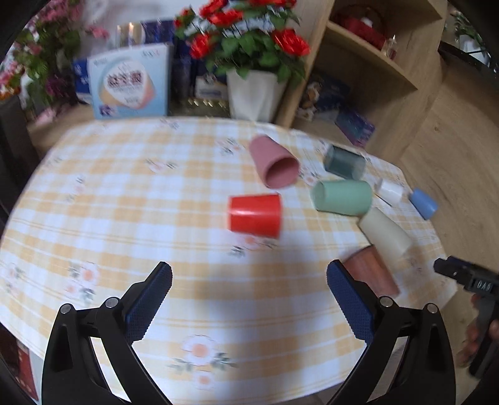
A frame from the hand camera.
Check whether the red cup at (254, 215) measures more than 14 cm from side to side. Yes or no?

no

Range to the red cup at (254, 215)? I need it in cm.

24 cm

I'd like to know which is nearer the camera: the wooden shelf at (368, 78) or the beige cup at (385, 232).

the beige cup

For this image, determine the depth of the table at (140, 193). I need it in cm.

28 cm

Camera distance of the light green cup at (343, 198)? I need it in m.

0.31 m

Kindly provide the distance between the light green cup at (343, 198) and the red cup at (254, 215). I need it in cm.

17 cm

